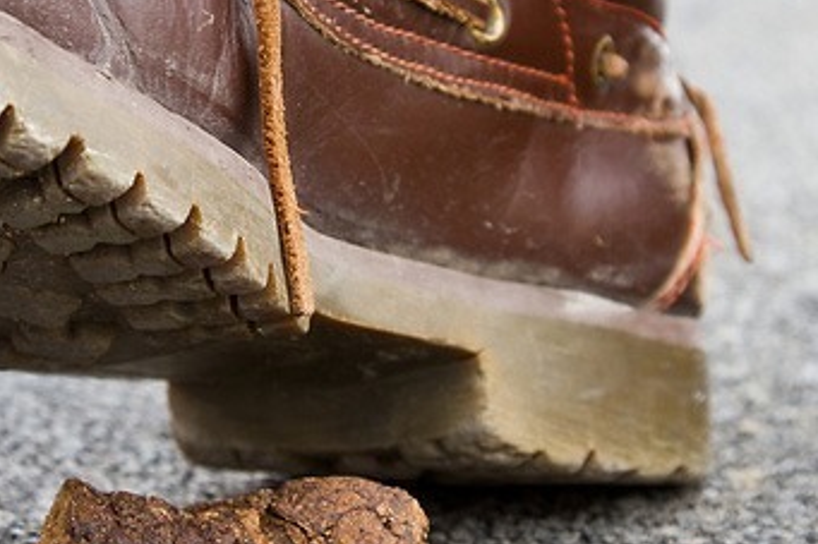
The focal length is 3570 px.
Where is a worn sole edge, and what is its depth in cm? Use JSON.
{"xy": [75, 183], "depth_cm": 69.6}
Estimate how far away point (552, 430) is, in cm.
81.8
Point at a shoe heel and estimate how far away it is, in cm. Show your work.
Location: (461, 389)
Opposite edges: (169, 389), (706, 389)
Size in pixels = 706 − 169 = 537 px
Real size ≈ 12.3 cm
Depth = focal length × real size ÷ size in pixels = 3570 × 12.3 ÷ 537 = 81.8 cm
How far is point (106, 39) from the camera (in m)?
0.732
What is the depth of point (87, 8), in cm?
72.9
